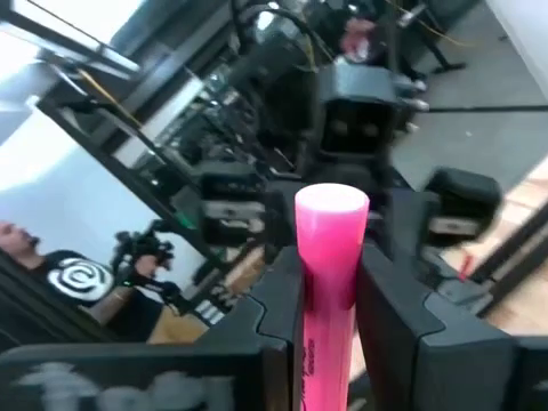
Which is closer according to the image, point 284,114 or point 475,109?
point 284,114

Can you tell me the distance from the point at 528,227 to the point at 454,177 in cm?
49.0

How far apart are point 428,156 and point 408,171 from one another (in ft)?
0.70

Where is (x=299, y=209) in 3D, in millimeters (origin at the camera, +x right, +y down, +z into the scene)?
(7, 1, 94)

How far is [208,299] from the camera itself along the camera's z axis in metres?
1.73

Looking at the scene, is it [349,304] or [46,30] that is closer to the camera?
[349,304]

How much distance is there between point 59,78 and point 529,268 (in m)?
4.54

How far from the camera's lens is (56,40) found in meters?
2.52

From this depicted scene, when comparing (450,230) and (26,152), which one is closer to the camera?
(450,230)

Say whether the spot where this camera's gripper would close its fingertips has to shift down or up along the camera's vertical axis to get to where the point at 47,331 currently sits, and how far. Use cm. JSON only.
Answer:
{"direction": "down", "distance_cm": 14.1}

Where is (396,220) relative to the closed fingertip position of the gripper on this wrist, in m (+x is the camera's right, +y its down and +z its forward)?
(0.049, -0.009, 0.091)

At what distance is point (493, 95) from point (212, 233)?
357.3 cm

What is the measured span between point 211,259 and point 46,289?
4.684ft

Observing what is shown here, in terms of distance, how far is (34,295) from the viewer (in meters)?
0.48

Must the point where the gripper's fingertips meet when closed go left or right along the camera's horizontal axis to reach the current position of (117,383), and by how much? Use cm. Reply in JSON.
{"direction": "left", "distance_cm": 3.3}

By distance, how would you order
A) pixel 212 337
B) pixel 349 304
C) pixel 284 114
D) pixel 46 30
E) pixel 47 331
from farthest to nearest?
pixel 46 30
pixel 47 331
pixel 284 114
pixel 349 304
pixel 212 337

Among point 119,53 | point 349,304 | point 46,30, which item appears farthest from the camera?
point 119,53

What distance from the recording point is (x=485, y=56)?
3.83m

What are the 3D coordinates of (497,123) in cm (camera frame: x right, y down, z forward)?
(170.8, -62.5, 271.1)

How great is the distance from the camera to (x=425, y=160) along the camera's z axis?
314.3 cm

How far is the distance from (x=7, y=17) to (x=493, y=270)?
2554 mm

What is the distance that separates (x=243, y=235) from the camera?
244 millimetres

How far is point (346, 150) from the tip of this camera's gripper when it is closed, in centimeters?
13.2

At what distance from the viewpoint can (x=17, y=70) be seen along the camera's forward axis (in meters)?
3.69

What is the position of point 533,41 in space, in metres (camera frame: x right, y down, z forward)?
(0.209, -0.132, 0.282)

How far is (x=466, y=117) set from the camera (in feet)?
10.36

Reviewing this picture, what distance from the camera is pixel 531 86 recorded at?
2.72 meters
